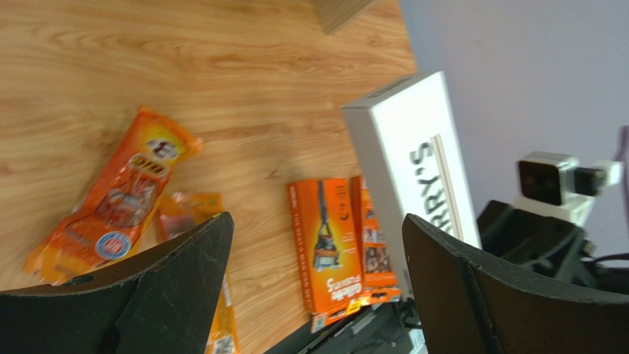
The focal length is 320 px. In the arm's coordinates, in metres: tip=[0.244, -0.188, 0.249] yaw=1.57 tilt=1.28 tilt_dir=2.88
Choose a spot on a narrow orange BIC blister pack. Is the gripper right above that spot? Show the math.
Narrow orange BIC blister pack: pixel (92, 241)
Where the gripper would land: (161, 251)
Gap right in the picture ≈ -0.063 m
Gap up in the picture ≈ 0.002 m
Picture right, in the arm's axes = (cos(yaw), sin(yaw)) = (cos(1.57), sin(1.57)) = (0.001, 1.000)
Picture up, in the arm's axes = (-sin(yaw), cos(yaw)) = (-1.000, 0.001)
Move = gap right * picture right + gap up * picture up = -0.063 * (0.001, 1.000) + 0.002 * (-1.000, 0.001) = (-0.002, -0.063) m
New position = tip + move = (0.244, -0.188) + (-0.002, -0.063) = (0.242, -0.251) m
Length of the move = sqrt((-0.002)^2 + (-0.063)^2) = 0.063 m
Lined up (within 0.02 m)? 0.063 >= 0.02, so no
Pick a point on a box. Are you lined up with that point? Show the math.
Box: pixel (328, 258)
Where the gripper would land: (161, 251)
Gap right in the picture ≈ 0.214 m
Gap up in the picture ≈ 0.003 m
Picture right, in the arm's axes = (cos(yaw), sin(yaw)) = (cos(1.57), sin(1.57)) = (0.001, 1.000)
Picture up, in the arm's axes = (-sin(yaw), cos(yaw)) = (-1.000, 0.001)
Move = gap right * picture right + gap up * picture up = 0.214 * (0.001, 1.000) + 0.003 * (-1.000, 0.001) = (-0.003, 0.214) m
New position = tip + move = (0.244, -0.188) + (-0.003, 0.214) = (0.241, 0.026) m
Length of the move = sqrt((-0.003)^2 + 0.214^2) = 0.214 m
Lined up (within 0.02 m)? 0.214 >= 0.02, so no
